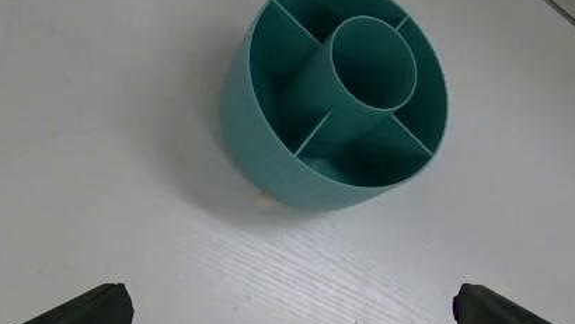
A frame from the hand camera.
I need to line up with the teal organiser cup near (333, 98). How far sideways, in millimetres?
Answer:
18 millimetres to the right
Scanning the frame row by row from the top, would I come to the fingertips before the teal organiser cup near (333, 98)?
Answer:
no
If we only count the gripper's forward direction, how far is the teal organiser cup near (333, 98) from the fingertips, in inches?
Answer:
~7.6 inches
